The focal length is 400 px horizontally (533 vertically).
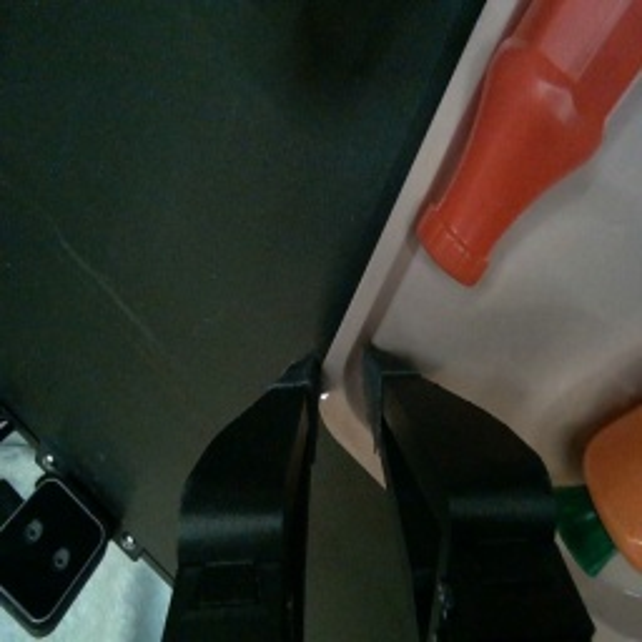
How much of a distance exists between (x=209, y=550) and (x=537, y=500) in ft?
0.20

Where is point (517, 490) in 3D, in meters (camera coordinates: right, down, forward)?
(0.035, 0.023, 0.071)

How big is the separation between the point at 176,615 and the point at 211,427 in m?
0.12

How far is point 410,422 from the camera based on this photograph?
0.303ft

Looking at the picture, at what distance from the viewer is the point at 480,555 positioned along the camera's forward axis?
0.229 feet

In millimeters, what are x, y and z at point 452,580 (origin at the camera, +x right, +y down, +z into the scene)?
(23, 35, 71)

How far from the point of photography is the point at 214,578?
0.226 ft

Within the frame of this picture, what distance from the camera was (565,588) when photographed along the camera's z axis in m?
0.07

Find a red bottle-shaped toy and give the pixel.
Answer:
[530, 139]

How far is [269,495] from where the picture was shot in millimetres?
72

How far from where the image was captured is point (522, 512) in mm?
70

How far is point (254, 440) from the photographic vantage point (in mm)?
86

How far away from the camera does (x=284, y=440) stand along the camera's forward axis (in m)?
0.09
